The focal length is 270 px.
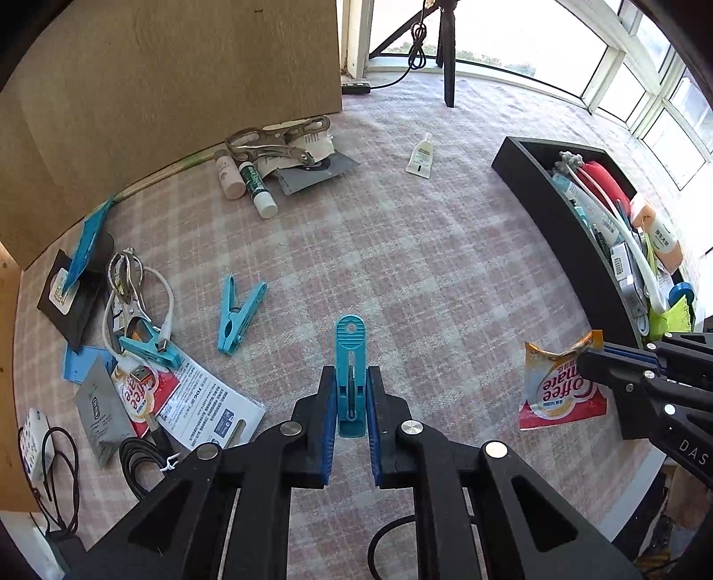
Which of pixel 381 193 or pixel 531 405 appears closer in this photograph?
pixel 531 405

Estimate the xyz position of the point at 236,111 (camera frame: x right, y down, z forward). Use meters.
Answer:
(-0.128, -0.210, 0.231)

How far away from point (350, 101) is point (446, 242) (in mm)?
247

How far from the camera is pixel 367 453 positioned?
0.505 feet

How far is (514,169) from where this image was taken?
225mm

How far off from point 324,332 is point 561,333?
20.2cm

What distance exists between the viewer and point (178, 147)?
231 mm

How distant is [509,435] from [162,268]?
1.002ft

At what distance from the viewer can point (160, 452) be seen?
0.133 m

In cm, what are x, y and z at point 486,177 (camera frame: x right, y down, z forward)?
(14.5, -13.4, 25.1)

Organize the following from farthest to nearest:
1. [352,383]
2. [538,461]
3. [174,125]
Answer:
1. [174,125]
2. [538,461]
3. [352,383]

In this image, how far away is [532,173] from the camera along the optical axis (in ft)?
0.676

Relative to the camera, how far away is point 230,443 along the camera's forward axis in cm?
14.7

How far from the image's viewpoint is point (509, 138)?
0.218 meters

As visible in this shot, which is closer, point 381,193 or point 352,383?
point 352,383

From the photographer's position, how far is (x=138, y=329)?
0.167 meters

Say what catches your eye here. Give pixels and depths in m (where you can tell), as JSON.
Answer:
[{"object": "teal plastic clothes peg", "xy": [350, 374], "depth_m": 0.113}, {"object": "orange-and-white Coffee-mate sachet", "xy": [559, 383]}]
